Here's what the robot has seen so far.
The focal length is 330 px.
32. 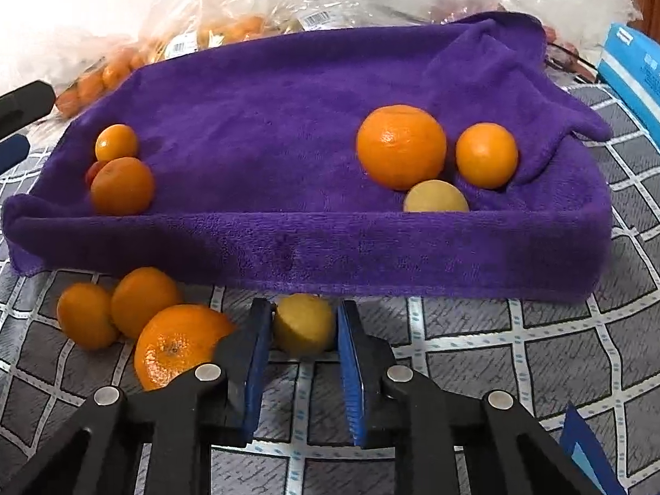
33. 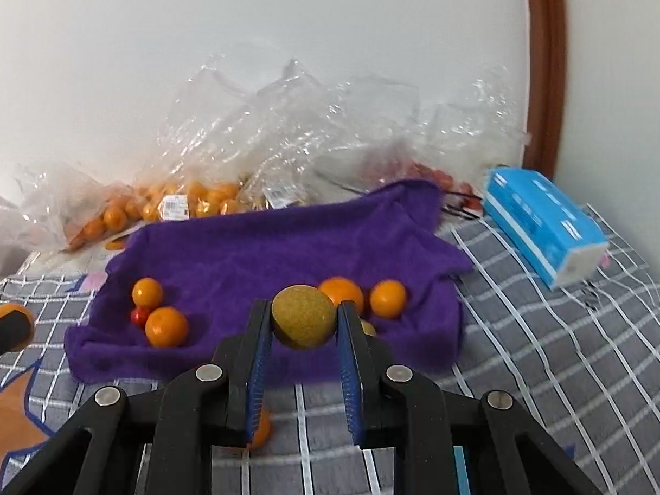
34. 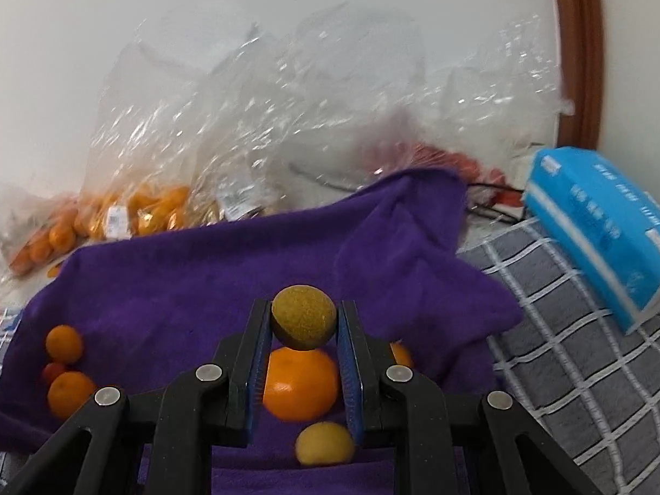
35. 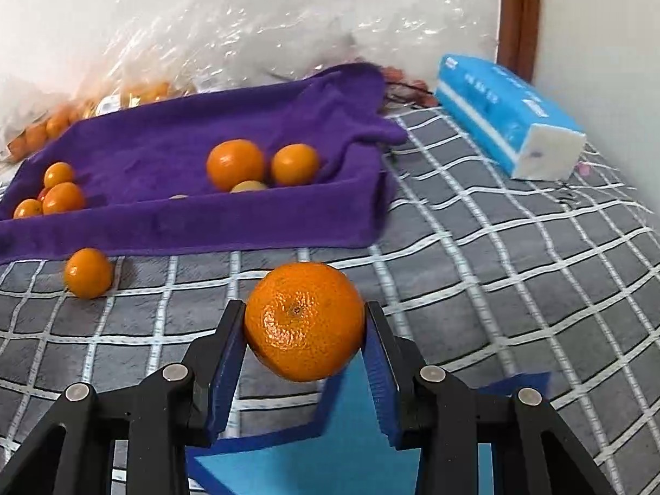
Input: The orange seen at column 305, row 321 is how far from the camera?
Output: 3.9 inches
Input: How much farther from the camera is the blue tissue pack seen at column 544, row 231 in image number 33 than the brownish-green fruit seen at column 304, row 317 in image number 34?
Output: 6.5 inches
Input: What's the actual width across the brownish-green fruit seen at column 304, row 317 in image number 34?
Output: 0.9 inches
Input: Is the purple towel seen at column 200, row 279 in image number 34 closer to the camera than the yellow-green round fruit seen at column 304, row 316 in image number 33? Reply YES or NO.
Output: NO
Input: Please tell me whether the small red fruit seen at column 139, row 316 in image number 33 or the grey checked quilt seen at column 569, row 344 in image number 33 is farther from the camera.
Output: the small red fruit
